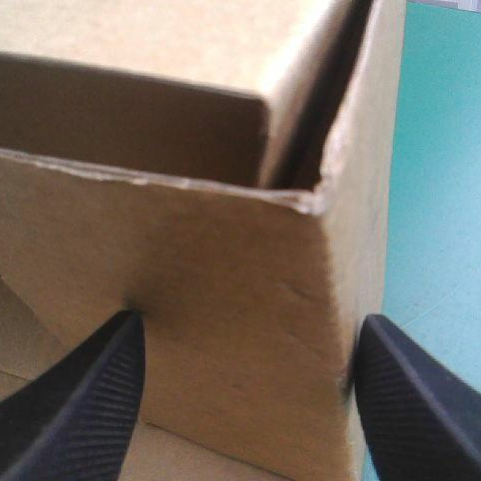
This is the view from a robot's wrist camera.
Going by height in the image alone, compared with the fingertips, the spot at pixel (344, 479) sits lower.
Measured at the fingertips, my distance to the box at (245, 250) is 4.8 centimetres.
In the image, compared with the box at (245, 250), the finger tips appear lower.
